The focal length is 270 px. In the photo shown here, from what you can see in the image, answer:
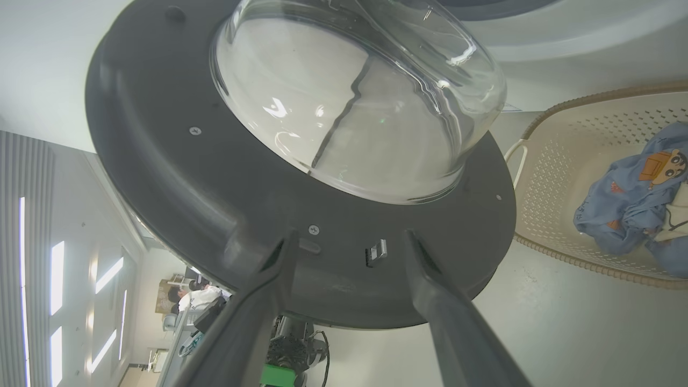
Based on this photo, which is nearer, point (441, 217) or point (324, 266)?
point (324, 266)

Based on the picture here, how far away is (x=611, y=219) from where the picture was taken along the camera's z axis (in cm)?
35.9

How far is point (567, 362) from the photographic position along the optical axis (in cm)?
43.4

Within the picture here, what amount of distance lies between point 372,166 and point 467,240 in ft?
0.352

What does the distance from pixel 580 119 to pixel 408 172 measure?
394 millimetres

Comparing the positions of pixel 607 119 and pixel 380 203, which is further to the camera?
pixel 607 119

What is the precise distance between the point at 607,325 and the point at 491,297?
0.699 ft

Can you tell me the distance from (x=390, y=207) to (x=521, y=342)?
0.507m

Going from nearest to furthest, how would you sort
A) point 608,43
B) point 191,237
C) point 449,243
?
point 191,237 < point 449,243 < point 608,43

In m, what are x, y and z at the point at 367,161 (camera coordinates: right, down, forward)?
(0.019, -0.042, 0.206)

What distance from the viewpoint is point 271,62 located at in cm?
20.2

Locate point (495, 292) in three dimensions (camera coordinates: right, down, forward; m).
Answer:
(0.344, 0.175, 0.586)

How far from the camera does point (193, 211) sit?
0.159m

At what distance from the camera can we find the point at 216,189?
16.2 cm

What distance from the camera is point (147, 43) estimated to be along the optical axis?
0.189 metres

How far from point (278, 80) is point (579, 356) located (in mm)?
600

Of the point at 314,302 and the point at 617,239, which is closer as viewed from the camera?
the point at 314,302

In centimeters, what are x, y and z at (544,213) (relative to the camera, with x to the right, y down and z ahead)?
(37.3, -0.2, 47.9)

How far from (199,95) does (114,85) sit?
2.10 inches

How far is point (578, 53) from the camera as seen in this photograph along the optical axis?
0.312 meters

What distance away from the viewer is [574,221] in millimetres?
411

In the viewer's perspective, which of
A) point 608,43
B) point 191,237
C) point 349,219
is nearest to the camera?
point 191,237

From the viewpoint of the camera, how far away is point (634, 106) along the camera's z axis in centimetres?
33.4
